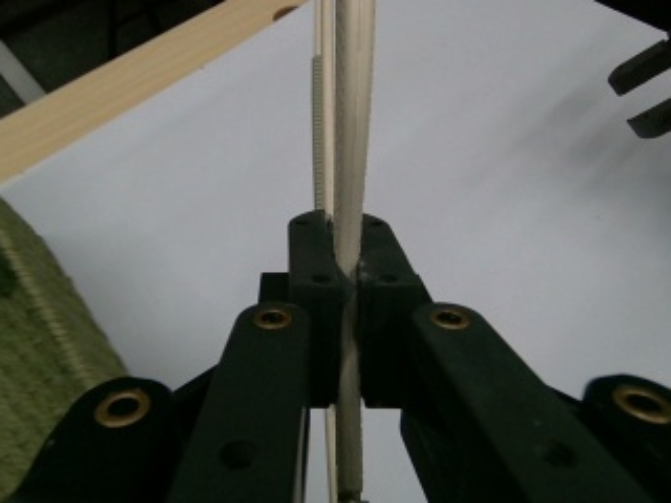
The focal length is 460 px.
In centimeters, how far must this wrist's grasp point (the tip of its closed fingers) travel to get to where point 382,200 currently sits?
28.5

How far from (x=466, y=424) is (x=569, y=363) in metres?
0.309

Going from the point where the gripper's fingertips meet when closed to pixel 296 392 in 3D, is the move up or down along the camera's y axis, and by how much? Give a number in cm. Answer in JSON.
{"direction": "down", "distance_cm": 2.3}

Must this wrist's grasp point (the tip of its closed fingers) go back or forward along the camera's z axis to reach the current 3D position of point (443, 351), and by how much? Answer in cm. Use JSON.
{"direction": "back", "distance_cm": 3.8}

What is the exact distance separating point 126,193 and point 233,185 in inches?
3.59

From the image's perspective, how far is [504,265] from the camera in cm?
36.2

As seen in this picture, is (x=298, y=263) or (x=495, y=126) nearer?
(x=298, y=263)

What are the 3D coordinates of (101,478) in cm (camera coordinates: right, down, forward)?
(-2.6, 2.5, 4.8)

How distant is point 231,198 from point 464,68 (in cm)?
28.0

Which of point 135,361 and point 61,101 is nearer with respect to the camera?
point 135,361

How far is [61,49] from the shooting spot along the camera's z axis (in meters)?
1.435

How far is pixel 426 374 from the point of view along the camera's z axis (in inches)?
2.82

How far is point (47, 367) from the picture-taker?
296mm

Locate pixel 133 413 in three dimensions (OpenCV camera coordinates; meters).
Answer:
(-0.027, 0.022, 0.058)

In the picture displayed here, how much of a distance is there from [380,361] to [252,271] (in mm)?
269

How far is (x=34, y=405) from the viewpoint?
28.3 centimetres

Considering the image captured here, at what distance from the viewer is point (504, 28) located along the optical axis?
1.687ft

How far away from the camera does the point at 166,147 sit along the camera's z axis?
0.404m

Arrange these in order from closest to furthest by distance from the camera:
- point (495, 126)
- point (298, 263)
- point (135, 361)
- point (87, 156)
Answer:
point (298, 263) → point (135, 361) → point (87, 156) → point (495, 126)

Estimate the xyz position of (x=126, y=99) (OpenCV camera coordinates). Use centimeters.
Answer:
(-21.7, -15.8, 46.0)

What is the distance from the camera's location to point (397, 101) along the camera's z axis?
0.447m

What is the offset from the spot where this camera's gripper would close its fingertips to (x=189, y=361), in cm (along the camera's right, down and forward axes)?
(-9.9, 8.1, 20.1)

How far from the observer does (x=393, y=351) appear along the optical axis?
8.7 centimetres

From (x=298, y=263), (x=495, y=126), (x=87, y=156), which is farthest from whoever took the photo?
(x=495, y=126)

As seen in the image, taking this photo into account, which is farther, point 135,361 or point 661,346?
point 661,346

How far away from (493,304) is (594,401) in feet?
0.963

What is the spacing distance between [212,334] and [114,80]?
0.325m
